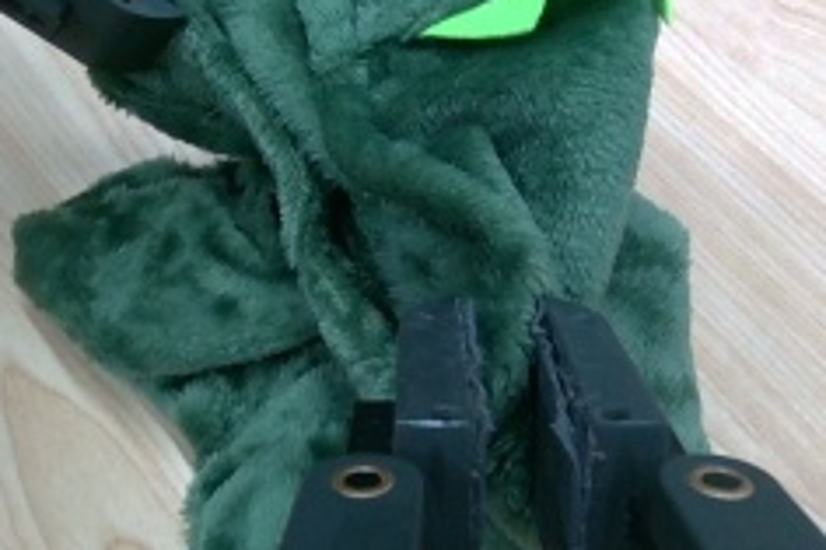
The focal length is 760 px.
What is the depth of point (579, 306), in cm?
9.9
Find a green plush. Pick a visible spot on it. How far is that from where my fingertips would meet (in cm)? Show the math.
Where the fingertips would meet: at (493, 355), depth ≈ 11.2 cm
Green plush: at (425, 131), depth ≈ 11.8 cm
Ahead = object depth − fingertip depth = 11.8 − 11.2 = 0.6 cm
Right of the fingertips ≈ -1.0 cm
Down from the fingertips ≈ -3.4 cm
Distance = √(ahead² + right² + down²) = √(0.6² + (-1.0)² + (-3.4)²) = 3.6 cm
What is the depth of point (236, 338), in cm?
16.5
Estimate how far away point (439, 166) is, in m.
0.11
